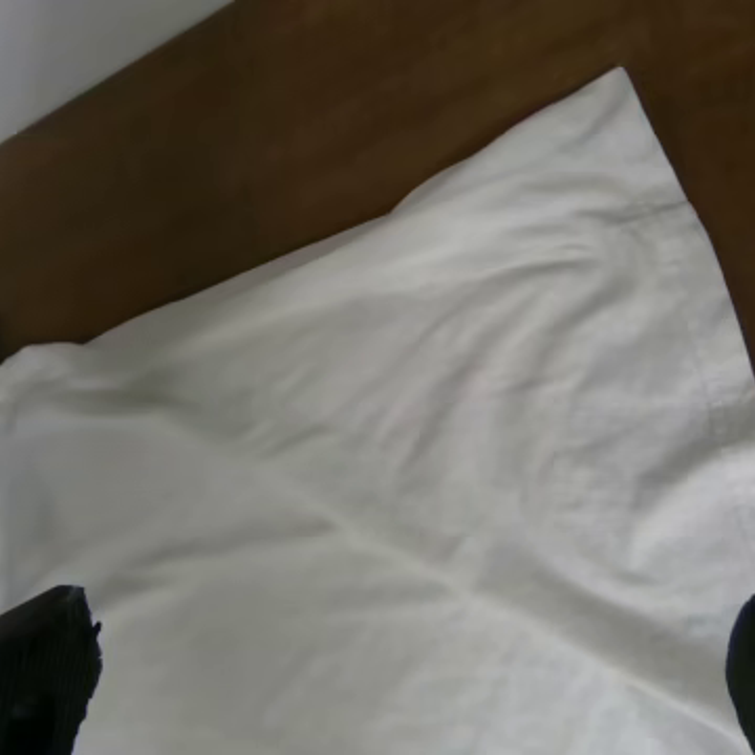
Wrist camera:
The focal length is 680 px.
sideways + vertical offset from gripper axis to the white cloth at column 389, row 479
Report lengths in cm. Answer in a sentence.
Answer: Shift 1cm to the left and 12cm down.
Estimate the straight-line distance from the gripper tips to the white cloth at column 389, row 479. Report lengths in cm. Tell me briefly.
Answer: Estimated at 25cm.
